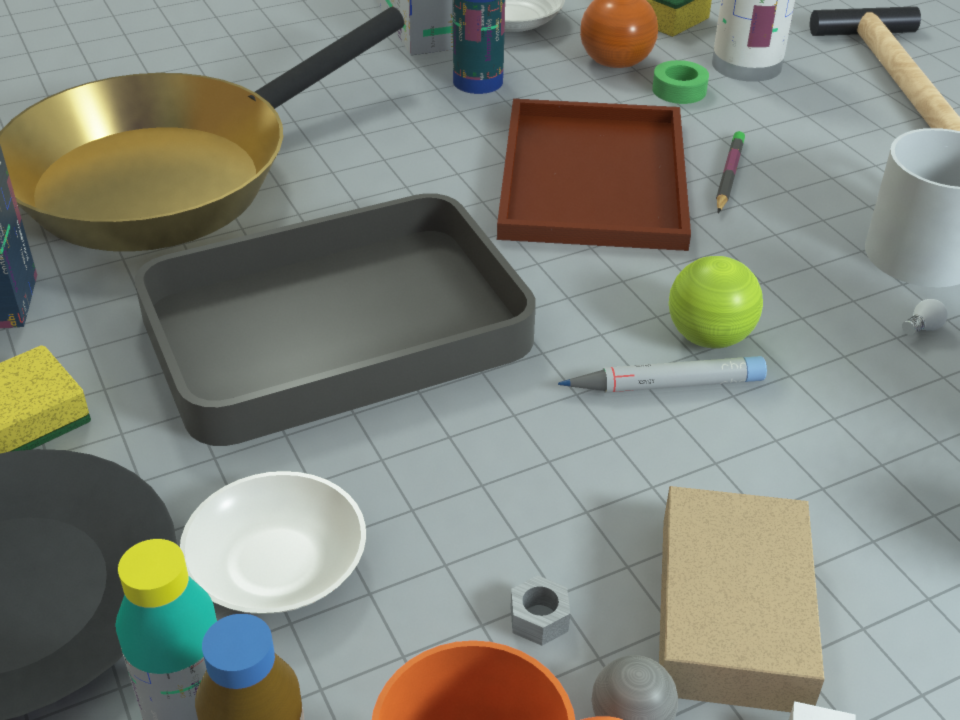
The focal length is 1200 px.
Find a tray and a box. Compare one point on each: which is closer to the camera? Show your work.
Tray: at (595, 176), depth ≈ 105.0 cm
Box: at (739, 600), depth ≈ 66.4 cm
Comparison: 66.4 < 105.0
Answer: box
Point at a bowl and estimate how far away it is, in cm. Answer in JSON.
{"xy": [273, 542], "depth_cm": 73.1}
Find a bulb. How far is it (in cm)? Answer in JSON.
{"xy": [926, 317], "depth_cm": 88.3}
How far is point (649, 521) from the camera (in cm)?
75.3
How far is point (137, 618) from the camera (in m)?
0.559
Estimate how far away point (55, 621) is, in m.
0.685
